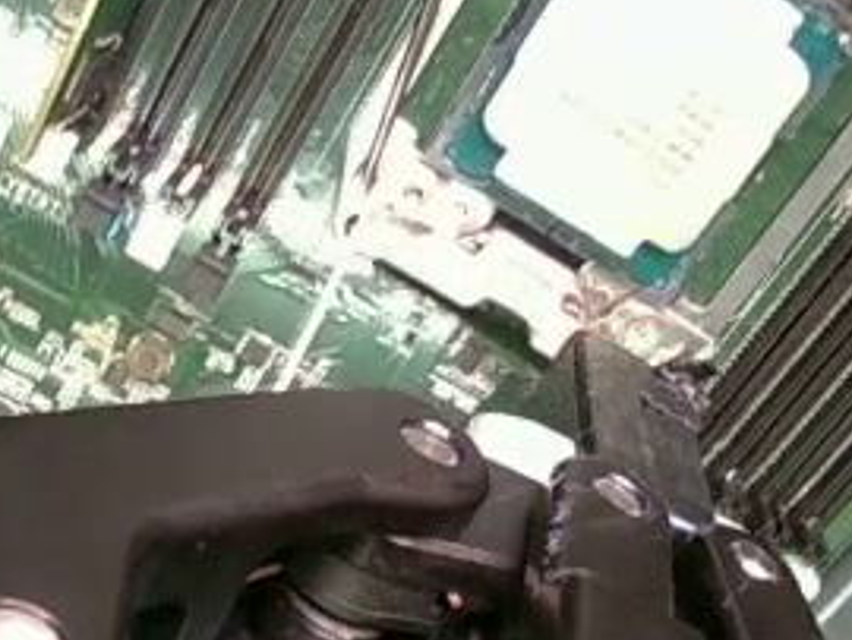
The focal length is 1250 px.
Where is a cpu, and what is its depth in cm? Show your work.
Pixel: (667, 67)
Edge pixels: (540, 15), (752, 168)
Span in the image = √((752 − 540)² + (168 − 15)²) = 261 px
Actual span ≈ 4.3 cm
Distance = focal length × actual span ÷ span in the image = 1250 × 4.3 ÷ 261 = 20.6 cm
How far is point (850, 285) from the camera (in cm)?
22.7
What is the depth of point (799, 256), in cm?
22.5
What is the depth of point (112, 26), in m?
0.190
